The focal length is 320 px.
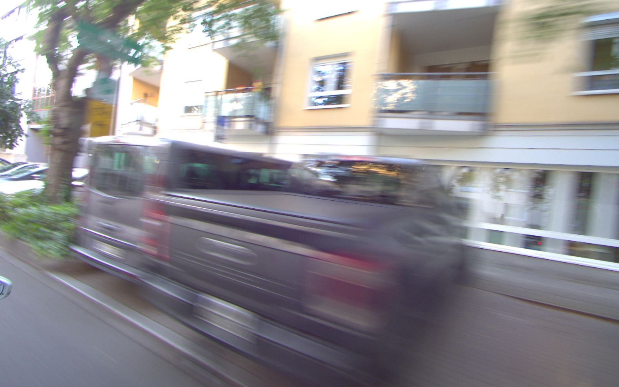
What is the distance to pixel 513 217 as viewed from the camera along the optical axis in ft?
24.5

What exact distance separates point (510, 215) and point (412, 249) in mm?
6456

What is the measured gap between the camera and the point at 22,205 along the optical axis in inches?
254

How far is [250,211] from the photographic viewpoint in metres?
2.17

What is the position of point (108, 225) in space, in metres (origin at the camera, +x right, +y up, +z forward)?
(-2.43, -0.27, 3.83)

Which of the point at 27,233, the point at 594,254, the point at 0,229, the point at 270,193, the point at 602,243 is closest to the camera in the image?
the point at 270,193

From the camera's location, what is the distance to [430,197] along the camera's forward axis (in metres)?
3.26

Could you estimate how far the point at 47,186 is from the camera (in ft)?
21.1

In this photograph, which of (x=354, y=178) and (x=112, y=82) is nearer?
(x=354, y=178)

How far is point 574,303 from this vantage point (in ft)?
16.7

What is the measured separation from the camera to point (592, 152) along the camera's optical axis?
6611mm

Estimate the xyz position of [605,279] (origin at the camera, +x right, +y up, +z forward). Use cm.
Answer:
(590, -148, 637)

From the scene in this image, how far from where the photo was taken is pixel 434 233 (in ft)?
9.72

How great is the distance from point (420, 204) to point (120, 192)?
3.40m

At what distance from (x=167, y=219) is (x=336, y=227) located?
150 cm

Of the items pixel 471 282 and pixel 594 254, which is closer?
pixel 471 282

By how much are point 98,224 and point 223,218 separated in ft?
9.74

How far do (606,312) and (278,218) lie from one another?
5.80 metres

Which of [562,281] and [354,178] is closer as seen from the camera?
[354,178]

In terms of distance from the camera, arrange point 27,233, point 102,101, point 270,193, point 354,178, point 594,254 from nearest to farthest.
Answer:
point 270,193 < point 354,178 < point 102,101 < point 27,233 < point 594,254

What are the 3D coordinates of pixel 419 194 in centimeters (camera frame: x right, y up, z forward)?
(110, 7, 323)

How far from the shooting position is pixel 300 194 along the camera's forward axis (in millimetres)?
3960

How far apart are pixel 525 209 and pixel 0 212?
11.1 meters
